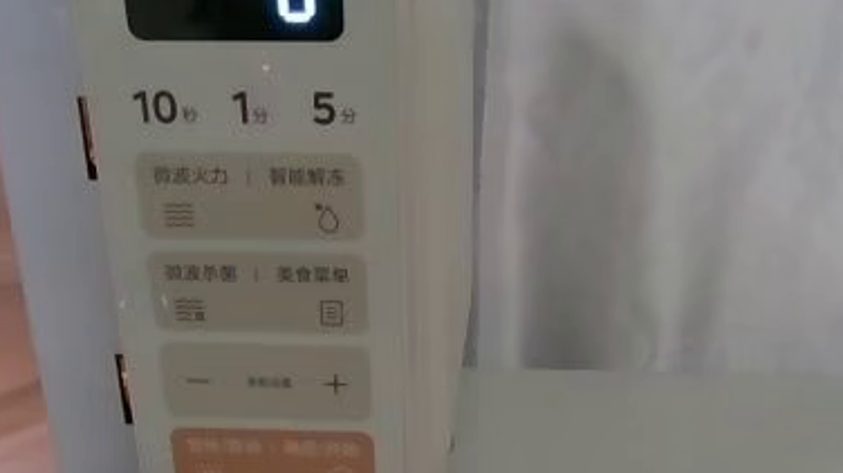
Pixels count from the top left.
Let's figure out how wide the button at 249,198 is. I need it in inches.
0.9
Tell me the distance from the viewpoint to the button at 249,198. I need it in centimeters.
22.8
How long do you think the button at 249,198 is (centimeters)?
5.8
